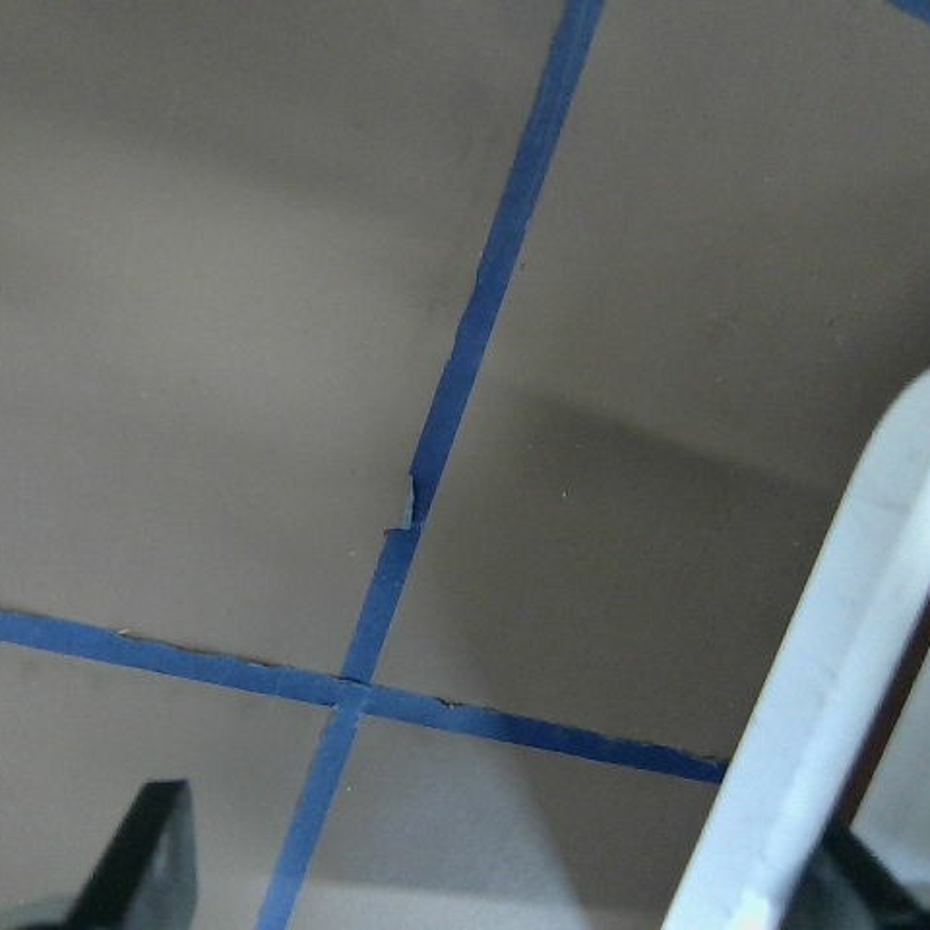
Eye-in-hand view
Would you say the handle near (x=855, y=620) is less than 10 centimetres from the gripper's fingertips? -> Yes
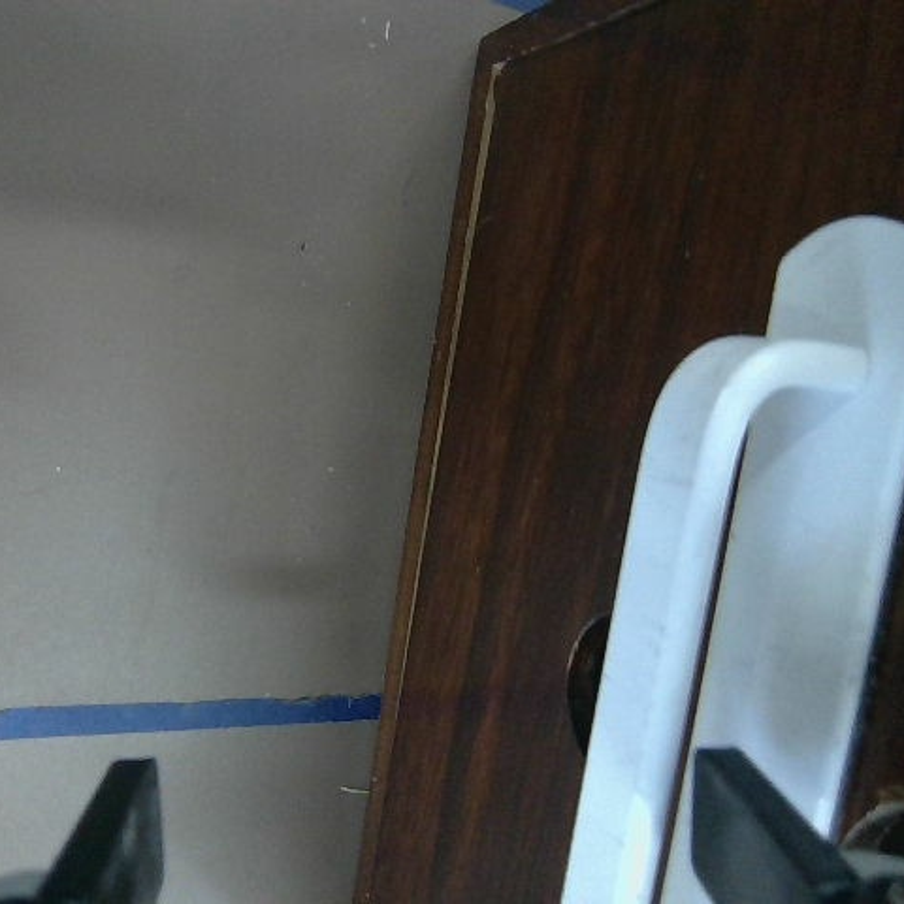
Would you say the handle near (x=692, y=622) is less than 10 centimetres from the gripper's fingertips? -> Yes
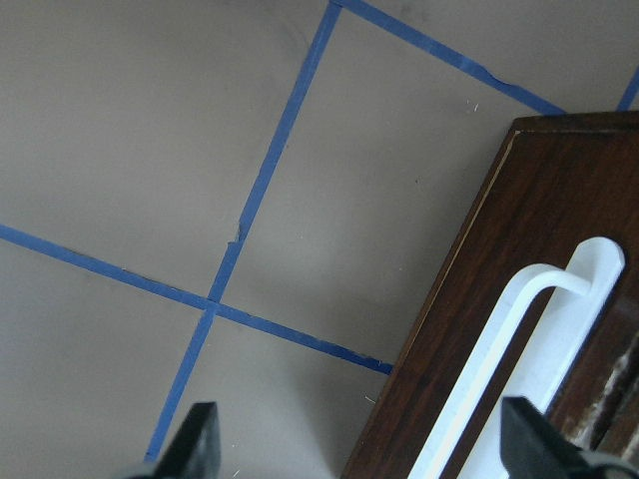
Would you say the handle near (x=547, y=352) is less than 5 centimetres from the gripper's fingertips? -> No
